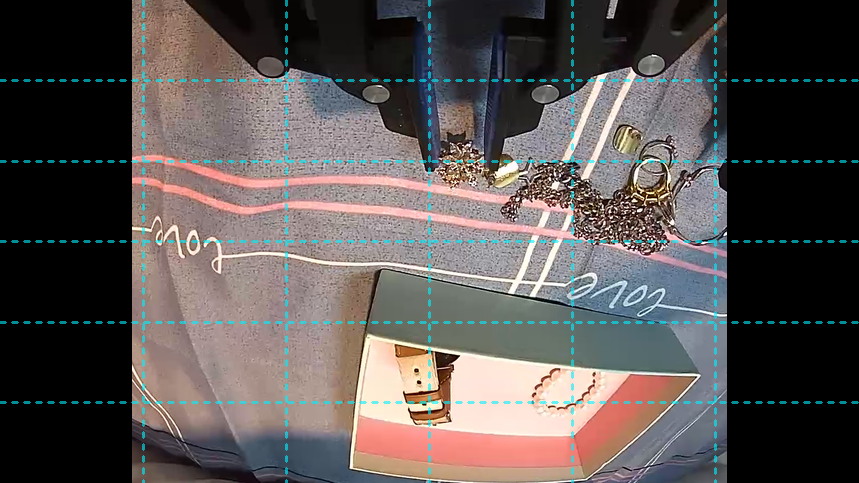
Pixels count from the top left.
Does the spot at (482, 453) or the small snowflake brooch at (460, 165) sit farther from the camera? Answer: The spot at (482, 453) is further.
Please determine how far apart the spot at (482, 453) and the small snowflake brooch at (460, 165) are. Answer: Around 22.8 centimetres, point to point.
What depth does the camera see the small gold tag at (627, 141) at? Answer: Close to 13.8 centimetres.
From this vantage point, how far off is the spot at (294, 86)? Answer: That's 12.1 centimetres.
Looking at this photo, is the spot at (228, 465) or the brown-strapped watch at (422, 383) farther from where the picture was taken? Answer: The spot at (228, 465) lies farther out.
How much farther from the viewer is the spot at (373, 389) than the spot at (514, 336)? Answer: Something like 7.4 centimetres.
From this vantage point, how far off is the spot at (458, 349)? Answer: 14.2 centimetres from the camera.
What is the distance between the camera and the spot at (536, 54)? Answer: The depth is 6.6 centimetres.
